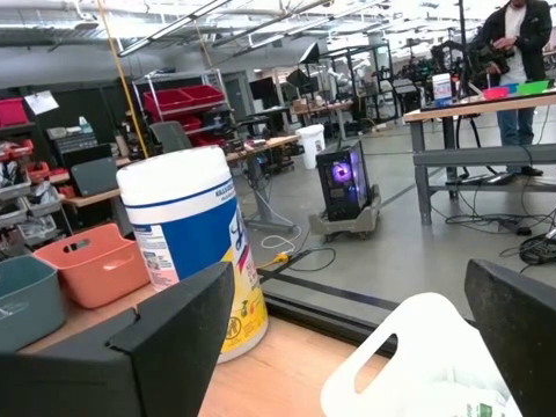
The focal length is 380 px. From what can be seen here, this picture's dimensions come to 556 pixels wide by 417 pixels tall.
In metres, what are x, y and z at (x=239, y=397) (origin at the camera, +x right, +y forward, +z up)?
(-0.035, 0.352, -0.177)

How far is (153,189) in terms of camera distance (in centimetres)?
32.8

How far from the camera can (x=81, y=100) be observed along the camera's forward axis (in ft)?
10.926

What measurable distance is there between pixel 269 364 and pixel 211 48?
14.547 feet

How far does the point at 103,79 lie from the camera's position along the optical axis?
12.452 feet

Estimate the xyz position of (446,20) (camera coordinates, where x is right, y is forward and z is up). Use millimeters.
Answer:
(1999, 4260, 2232)

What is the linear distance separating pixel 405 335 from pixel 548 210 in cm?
235.4

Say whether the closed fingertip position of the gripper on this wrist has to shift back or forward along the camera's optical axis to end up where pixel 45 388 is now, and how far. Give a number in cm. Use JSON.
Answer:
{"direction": "back", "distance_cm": 6.3}

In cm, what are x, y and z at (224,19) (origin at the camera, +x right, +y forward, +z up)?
(-55.5, 398.2, 198.3)

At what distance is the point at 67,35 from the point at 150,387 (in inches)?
163.56

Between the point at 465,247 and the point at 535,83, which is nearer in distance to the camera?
the point at 535,83

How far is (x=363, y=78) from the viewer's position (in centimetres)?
428.1

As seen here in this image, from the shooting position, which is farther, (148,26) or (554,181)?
(148,26)

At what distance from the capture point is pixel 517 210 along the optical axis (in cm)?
218.5

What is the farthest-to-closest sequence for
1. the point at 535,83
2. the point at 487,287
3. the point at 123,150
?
the point at 123,150, the point at 535,83, the point at 487,287

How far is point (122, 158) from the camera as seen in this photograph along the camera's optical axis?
2867 millimetres

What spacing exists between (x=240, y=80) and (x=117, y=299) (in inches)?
152.80

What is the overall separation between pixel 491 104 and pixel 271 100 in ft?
8.344

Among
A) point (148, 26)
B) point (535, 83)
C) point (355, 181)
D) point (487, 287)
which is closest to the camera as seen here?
point (487, 287)

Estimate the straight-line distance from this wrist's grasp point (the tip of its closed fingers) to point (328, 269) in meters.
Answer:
1.980

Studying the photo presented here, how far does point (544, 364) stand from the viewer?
7.0 centimetres

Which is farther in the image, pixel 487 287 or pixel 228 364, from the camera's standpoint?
pixel 228 364

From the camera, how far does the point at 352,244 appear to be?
2258 mm

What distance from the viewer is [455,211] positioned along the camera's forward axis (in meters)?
2.375

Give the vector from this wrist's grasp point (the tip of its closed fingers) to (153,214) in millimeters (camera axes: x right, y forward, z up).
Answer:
(-127, 227, 13)

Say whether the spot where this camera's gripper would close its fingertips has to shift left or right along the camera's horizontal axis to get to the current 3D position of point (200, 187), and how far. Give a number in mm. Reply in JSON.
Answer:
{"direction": "left", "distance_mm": 87}

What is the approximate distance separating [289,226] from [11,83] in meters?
2.828
